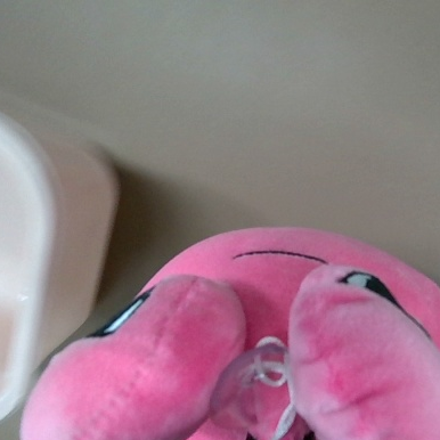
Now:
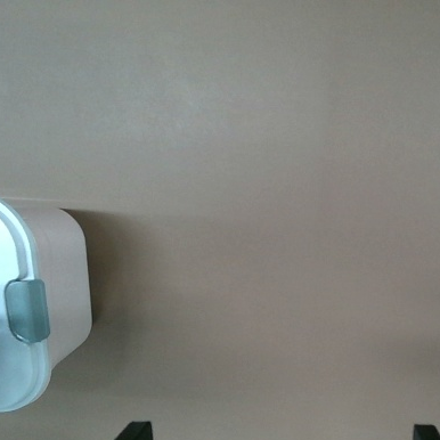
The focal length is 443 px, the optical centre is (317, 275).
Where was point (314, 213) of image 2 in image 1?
[437, 259]
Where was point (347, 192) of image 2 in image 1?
out of view
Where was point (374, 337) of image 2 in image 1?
out of view
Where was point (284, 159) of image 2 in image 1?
[428, 178]
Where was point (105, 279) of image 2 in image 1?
[128, 252]
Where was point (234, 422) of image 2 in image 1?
out of view
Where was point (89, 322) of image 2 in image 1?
[91, 302]
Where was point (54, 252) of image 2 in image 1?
[80, 214]
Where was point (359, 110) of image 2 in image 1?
out of view
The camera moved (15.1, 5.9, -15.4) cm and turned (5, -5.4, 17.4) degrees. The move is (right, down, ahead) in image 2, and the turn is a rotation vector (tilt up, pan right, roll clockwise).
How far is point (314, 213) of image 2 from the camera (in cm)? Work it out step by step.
Same point in image 1: (437, 259)
Lens distortion: small
With the camera's turn undone = (437, 259) rotated by (-5, 5.4, -17.4) degrees = (477, 255)
Disparity in x = 477 - 314 = 163 px
Pixels from centre = 477 - 317 = 160 px
Depth = (focal length * move right - pixels from centre * move ahead) / disparity = (443 * 15.1 - 160 * (-15.4)) / 163 = (6689.3 - (-2464)) / 163 = 9153.3 / 163 = 56.2 cm
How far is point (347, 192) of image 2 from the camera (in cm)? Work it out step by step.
Same point in image 1: out of view, so can't triangulate
Depth by eye ≈ 54.8 cm
